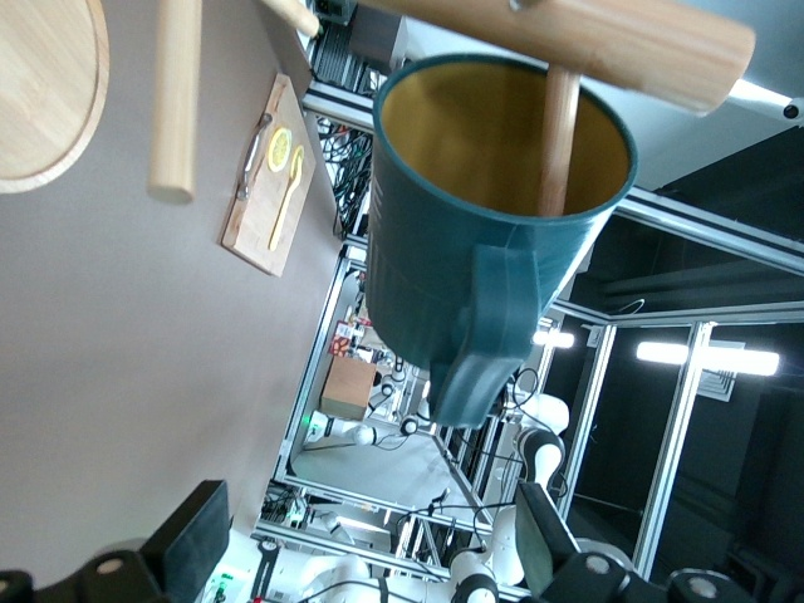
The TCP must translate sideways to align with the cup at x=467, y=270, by 2.9 cm to the right.
